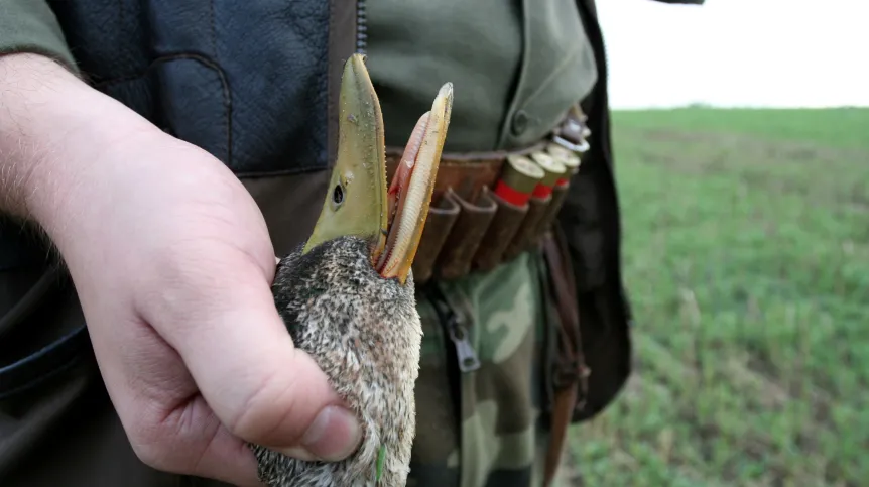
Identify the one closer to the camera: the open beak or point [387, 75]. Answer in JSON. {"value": "open beak"}
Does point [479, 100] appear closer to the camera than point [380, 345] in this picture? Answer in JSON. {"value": false}
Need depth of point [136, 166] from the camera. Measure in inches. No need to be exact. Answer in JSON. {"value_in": 11}
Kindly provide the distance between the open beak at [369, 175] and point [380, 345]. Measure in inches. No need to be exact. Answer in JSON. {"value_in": 2}
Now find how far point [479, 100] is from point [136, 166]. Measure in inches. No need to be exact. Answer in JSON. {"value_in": 7}
